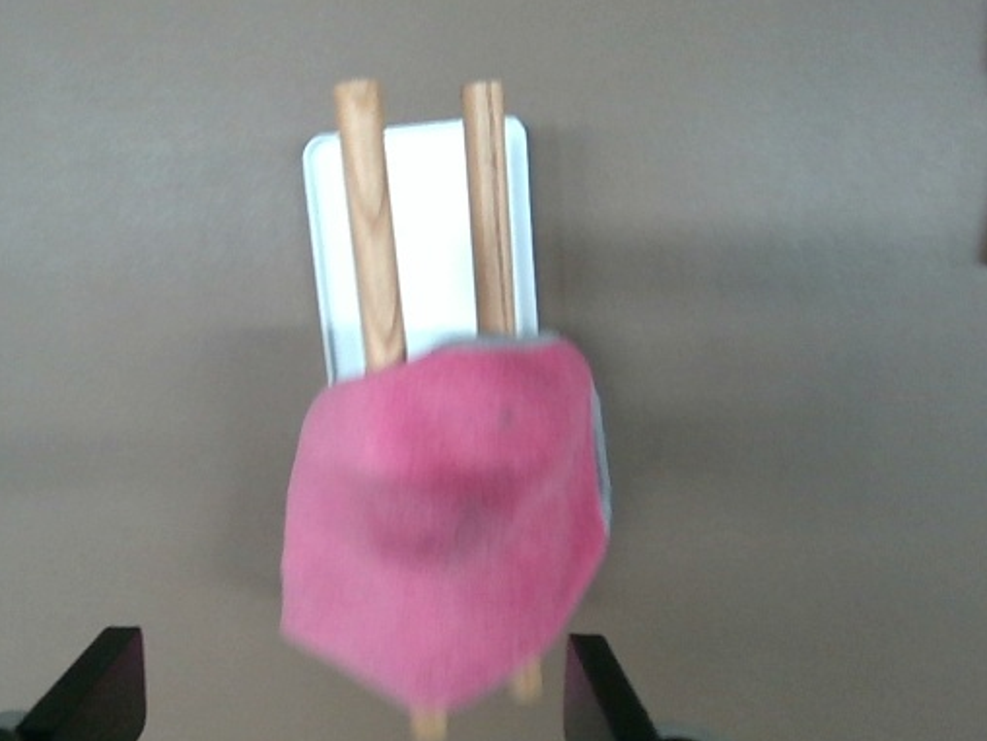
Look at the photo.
Aiming the end effector at the white tray near 428,191 requires, in the camera image, a move up.
Compared with the jaws, the magenta cloth near 445,531 is off to the right.
The lateral move that lines the hand up with the white tray near 428,191 is 22 millimetres to the right.
The gripper's remaining advance to be level with the white tray near 428,191 is 213 millimetres.
